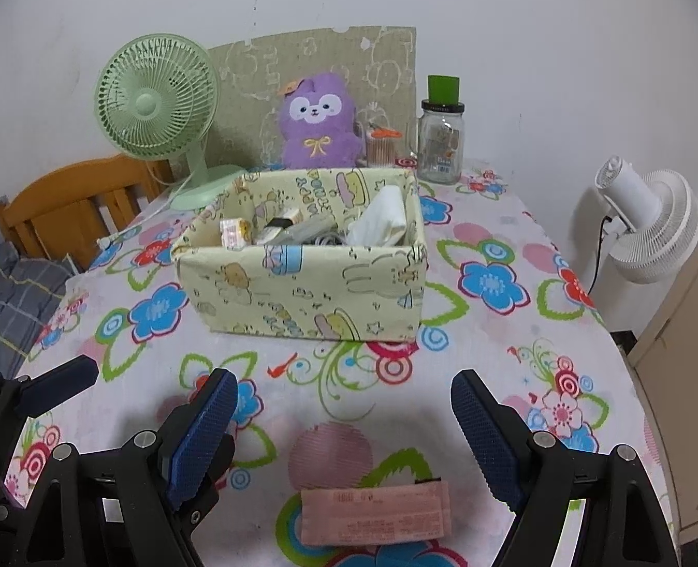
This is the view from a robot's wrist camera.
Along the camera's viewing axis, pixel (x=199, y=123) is 0.402m out.
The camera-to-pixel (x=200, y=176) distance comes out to 0.525m.
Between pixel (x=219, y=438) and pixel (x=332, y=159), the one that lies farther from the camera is pixel (x=332, y=159).
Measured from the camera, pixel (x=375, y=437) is 0.202m away.
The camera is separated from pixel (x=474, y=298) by 0.298m.
